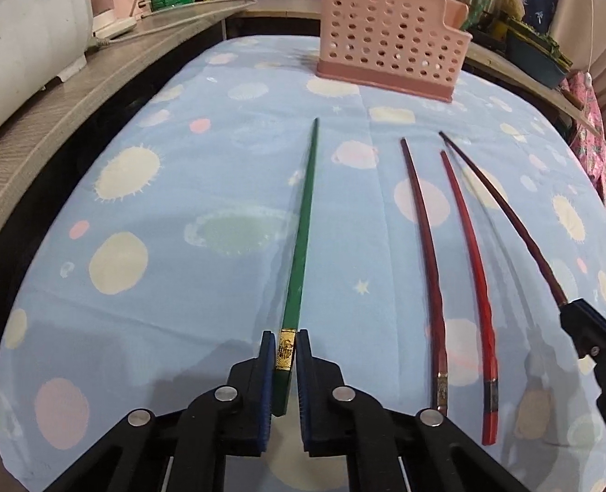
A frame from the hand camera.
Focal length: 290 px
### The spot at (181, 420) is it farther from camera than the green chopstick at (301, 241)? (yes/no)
No.

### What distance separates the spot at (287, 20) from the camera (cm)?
Depth: 49.4 centimeters.

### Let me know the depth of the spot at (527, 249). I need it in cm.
Maybe 18.8 centimeters.

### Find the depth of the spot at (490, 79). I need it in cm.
It's roughly 55.2 centimeters from the lens.

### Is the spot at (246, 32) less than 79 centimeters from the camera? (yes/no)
Yes.

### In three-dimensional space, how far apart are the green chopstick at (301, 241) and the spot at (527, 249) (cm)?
approx 19.4 centimeters

